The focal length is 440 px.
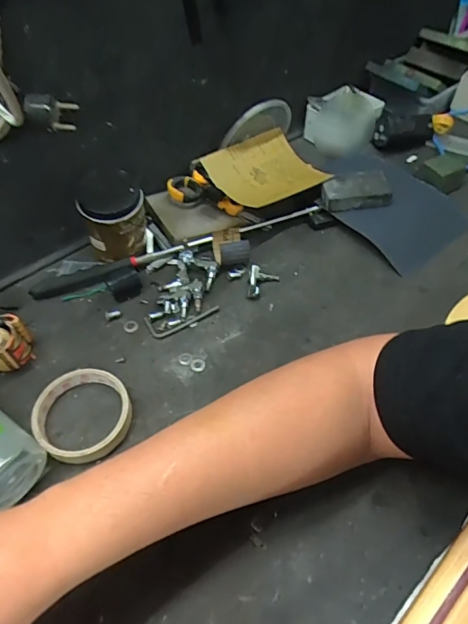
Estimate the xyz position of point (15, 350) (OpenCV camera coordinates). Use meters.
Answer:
(-0.211, 0.038, 0.429)

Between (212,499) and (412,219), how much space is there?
42.8cm

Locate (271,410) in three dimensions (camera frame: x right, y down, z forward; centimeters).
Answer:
(2.7, 7.2, 32.4)

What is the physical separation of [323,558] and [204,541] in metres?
0.096

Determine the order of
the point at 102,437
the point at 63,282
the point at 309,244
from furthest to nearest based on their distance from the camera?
1. the point at 309,244
2. the point at 63,282
3. the point at 102,437

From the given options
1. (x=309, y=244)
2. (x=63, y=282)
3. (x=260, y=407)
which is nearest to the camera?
(x=260, y=407)

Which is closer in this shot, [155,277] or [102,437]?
[102,437]

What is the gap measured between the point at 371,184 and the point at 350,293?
15.7cm

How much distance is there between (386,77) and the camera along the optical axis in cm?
67.9

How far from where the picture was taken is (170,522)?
0.288m

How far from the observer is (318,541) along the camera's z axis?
0.360 m

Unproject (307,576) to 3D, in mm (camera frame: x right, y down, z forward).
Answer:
(57, 205, 345)

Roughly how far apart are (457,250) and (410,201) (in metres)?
0.086

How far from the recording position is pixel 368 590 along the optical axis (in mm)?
339

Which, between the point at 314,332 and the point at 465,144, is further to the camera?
the point at 465,144

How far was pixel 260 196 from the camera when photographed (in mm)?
558

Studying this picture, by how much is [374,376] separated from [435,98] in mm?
552

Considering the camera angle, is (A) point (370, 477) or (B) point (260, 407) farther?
(A) point (370, 477)

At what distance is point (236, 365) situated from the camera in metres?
0.450

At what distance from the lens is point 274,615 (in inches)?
12.93

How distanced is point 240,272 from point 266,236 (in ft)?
0.235

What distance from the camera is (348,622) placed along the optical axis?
1.071ft

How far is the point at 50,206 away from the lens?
0.507m
